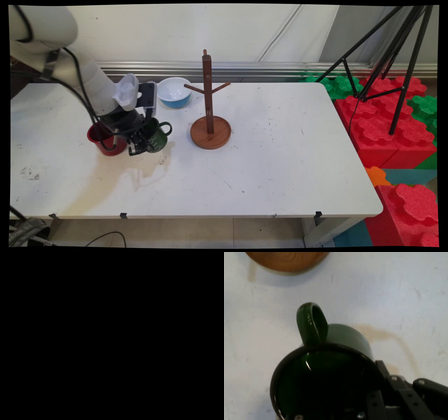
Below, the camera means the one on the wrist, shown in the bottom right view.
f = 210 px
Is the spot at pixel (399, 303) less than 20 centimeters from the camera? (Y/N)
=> N.
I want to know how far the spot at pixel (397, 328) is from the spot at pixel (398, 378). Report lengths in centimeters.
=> The vector from the spot at pixel (397, 328) to the spot at pixel (398, 378) has a length of 15.8 centimeters.
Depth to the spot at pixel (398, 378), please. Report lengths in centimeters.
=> The depth of the spot at pixel (398, 378) is 14.3 centimeters.
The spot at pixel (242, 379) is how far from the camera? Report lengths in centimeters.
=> The camera sees the spot at pixel (242, 379) at a depth of 32.2 centimeters.
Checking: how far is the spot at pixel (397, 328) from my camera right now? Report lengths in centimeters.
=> The distance between the lens and the spot at pixel (397, 328) is 29.1 centimeters.
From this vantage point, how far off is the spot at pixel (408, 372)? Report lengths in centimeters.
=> Seen from the camera, the spot at pixel (408, 372) lies at a depth of 29.5 centimeters.
